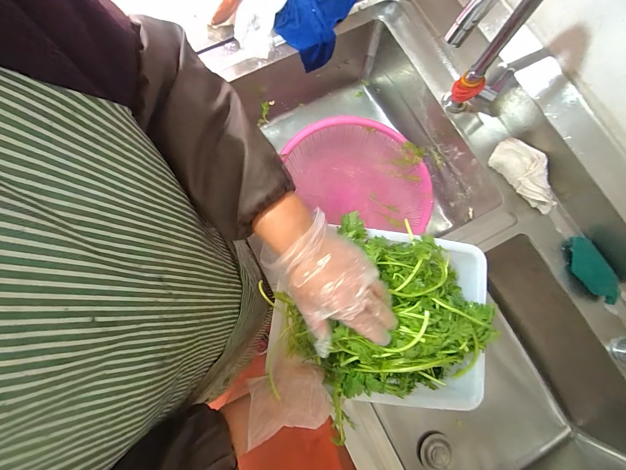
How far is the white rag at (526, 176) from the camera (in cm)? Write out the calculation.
Opposite edges: (496, 146), (557, 204)
Physical size ≈ 15.7 cm
Size in pixels = √((557 − 496)² + (204 − 146)²) = 84 px
Focal length ≈ 300 px
Distance from the camera = focal length × physical size / size in pixels = 300 × 15.7 / 84 = 56.1 cm
